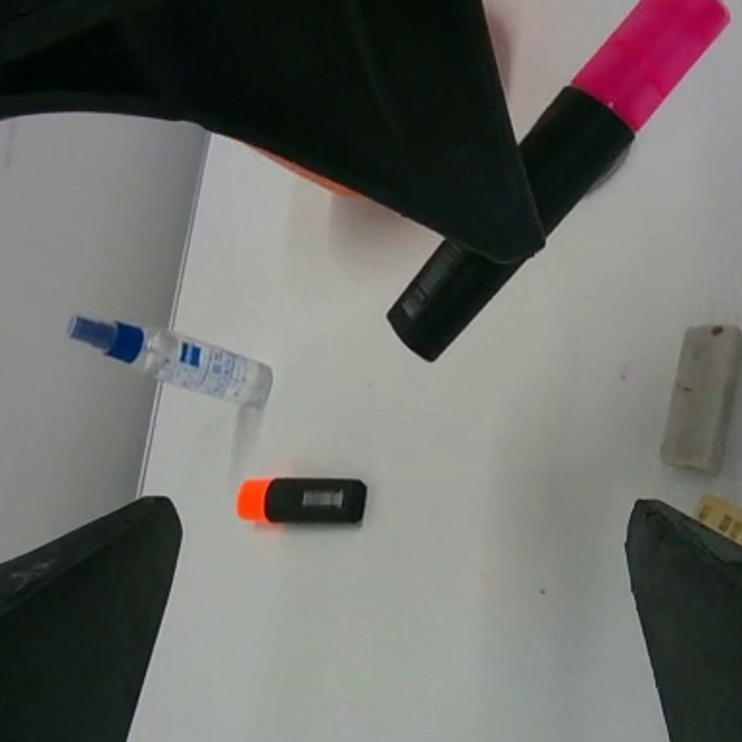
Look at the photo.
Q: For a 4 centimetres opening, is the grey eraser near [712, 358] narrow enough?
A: Yep.
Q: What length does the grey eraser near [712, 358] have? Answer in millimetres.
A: 53 millimetres.
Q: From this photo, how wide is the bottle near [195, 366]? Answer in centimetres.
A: 2.9 centimetres.
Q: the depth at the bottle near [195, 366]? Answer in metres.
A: 0.464 metres.
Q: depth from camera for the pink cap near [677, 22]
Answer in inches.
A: 6.4 inches.
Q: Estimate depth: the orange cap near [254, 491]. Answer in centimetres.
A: 45.6 centimetres.
